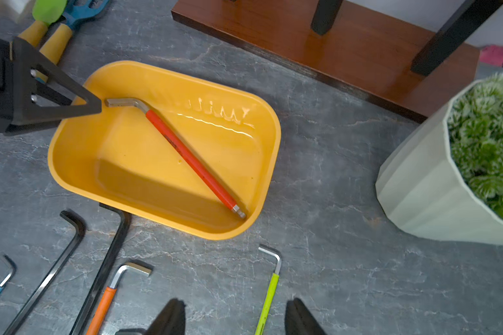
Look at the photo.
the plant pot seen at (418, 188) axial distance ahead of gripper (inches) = 5.0
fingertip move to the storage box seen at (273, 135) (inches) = right by 1.8, up by 1.1, forward by 7.5
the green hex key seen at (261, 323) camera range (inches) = 9.7
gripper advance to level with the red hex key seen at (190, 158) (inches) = 8.4
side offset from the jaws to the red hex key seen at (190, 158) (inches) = left by 2.3
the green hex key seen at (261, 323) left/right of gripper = right
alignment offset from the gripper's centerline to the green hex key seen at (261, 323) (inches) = right by 1.3, down by 5.8
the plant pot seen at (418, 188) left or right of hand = right
